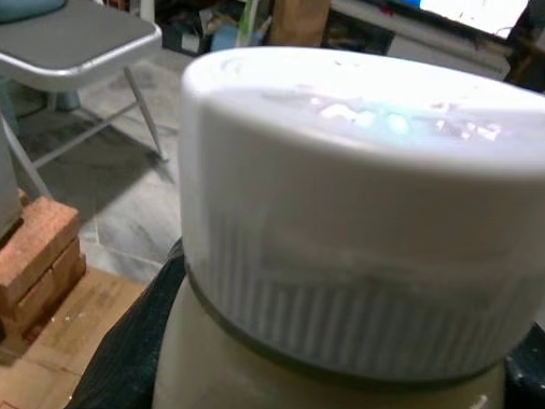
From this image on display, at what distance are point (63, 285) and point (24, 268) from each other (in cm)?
15.6

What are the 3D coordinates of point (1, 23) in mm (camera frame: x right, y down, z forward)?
(-549, -368, 893)

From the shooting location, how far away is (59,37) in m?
0.911

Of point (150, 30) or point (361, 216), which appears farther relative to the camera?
point (150, 30)

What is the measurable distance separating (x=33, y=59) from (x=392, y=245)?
94.6 cm

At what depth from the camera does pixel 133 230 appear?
1.087 meters

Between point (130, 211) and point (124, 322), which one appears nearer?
point (124, 322)

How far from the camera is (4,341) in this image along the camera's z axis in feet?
2.658

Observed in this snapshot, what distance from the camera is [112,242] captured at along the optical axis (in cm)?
104.7

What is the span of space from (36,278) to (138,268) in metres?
0.260

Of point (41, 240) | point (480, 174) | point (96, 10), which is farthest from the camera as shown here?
point (96, 10)

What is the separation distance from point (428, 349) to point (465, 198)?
0.074 ft

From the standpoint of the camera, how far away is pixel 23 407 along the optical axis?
2.433 feet

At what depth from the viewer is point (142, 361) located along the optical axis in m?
0.062

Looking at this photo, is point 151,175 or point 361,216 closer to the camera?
point 361,216

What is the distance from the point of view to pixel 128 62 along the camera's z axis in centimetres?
95.9

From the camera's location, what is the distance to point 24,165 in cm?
89.3

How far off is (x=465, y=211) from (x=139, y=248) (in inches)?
41.81

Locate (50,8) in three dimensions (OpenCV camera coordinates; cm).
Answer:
(-49.5, -43.8, 98.0)

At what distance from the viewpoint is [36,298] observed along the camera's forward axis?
2.604ft

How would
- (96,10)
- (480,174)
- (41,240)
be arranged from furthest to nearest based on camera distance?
(96,10), (41,240), (480,174)

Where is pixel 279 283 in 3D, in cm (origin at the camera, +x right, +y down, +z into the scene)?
(0.1, 1.1, 5.9)

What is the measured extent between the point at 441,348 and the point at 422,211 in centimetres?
2.2
